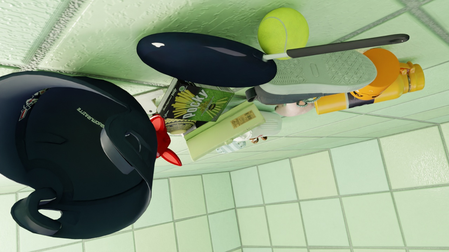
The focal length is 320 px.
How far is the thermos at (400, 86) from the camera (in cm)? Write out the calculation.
Edges: (315, 110), (423, 72)
Actual span across the line of sight ≈ 26.2 cm
Apparent span = √((423 - 315)² + (110 - 72)²) = 114 px
Distance from the camera = focal length · actual span / apparent span = 320 · 26.2 / 114 = 73.5 cm
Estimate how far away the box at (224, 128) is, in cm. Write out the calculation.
Edges: (188, 149), (259, 110)
Actual span across the line of sight ≈ 19.1 cm
Apparent span = √((259 - 188)² + (149 - 110)²) = 81 px
Distance from the camera = focal length · actual span / apparent span = 320 · 19.1 / 81 = 75.5 cm
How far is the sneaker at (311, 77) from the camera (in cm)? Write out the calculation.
Edges: (245, 91), (376, 74)
Actual span across the line of sight ≈ 23.7 cm
Apparent span = √((376 - 245)² + (91 - 74)²) = 132 px
Distance from the camera = focal length · actual span / apparent span = 320 · 23.7 / 132 = 57.5 cm
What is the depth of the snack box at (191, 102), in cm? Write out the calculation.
Edges: (163, 96), (225, 108)
Actual span across the line of sight ≈ 12.7 cm
Apparent span = √((225 - 163)² + (108 - 96)²) = 63 px
Distance from the camera = focal length · actual span / apparent span = 320 · 12.7 / 63 = 64.5 cm
